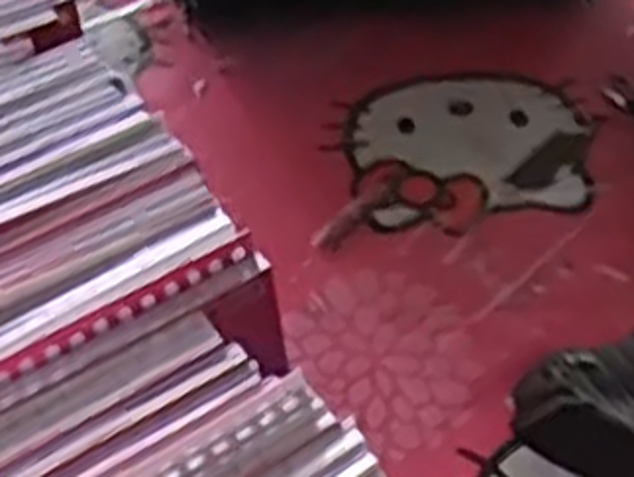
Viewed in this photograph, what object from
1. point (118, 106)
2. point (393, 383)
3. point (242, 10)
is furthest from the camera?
point (242, 10)

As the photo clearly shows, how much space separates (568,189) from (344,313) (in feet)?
0.306

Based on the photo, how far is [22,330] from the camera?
0.295 m

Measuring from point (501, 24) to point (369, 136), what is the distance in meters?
0.074

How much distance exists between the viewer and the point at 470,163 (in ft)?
1.448

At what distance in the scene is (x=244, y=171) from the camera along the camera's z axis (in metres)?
0.429

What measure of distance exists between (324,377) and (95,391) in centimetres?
10.9

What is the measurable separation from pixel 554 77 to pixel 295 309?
142 millimetres

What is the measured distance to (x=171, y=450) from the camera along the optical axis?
0.280m

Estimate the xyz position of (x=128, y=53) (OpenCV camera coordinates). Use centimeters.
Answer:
(-6.8, -6.6, 46.4)

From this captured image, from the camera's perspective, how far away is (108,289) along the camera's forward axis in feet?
0.993

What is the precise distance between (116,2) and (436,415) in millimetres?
201

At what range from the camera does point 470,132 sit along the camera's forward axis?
0.450 meters

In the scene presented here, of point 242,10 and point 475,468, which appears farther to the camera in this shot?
point 242,10

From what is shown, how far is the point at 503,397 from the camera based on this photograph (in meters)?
0.384

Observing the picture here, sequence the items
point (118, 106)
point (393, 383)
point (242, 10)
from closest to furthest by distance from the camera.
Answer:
point (118, 106)
point (393, 383)
point (242, 10)

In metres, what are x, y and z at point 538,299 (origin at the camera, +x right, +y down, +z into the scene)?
(0.070, 0.019, 0.407)

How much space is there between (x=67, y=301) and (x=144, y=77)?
17.1 centimetres

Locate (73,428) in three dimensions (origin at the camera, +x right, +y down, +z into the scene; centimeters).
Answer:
(-5.3, 4.2, 28.2)

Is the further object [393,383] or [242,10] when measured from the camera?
[242,10]

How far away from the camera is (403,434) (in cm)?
37.3

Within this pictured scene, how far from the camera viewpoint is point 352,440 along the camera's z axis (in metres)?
0.286
